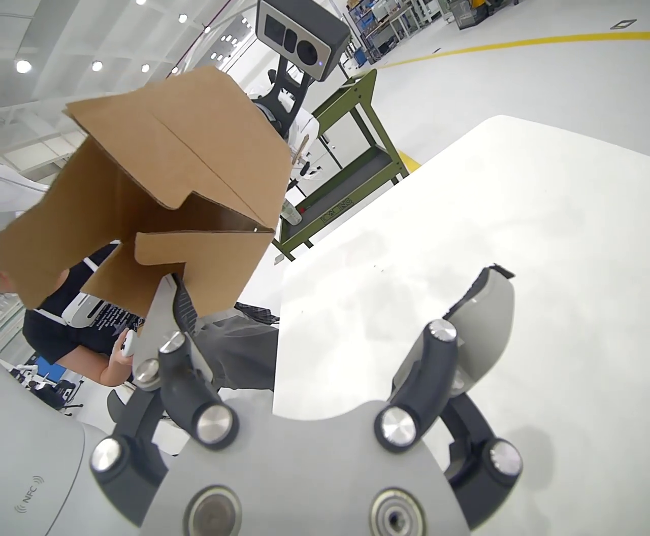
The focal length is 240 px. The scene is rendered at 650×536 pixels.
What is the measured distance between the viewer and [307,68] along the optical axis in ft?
0.612

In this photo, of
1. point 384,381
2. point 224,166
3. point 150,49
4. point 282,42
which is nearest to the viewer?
point 224,166

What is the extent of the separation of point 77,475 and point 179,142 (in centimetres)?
42.3

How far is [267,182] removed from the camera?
139mm

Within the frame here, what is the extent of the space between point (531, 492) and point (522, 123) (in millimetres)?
510

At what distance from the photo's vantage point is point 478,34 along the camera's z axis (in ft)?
8.215

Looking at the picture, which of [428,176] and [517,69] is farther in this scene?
[517,69]

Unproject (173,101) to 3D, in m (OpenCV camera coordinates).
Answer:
(-0.063, -0.072, 0.106)

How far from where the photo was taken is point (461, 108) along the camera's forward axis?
175.5cm

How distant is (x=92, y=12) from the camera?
10.302ft

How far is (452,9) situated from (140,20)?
16.700 ft

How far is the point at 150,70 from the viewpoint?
4997 mm

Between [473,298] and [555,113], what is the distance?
69.83 inches

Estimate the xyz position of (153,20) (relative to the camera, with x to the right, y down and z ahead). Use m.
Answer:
(-2.892, -4.418, 4.062)

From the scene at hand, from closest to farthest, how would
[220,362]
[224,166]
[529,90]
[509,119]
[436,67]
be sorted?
[224,166], [509,119], [220,362], [529,90], [436,67]

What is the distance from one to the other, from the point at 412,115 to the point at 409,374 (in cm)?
277.0

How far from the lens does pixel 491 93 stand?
1.618 metres

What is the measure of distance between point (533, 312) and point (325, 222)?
2.828ft

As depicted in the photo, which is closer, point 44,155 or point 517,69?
point 517,69

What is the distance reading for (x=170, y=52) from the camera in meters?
4.948

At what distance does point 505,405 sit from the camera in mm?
204

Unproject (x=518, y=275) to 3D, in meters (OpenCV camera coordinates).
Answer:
(0.233, 0.017, 0.261)

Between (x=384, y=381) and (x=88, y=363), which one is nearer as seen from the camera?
(x=384, y=381)
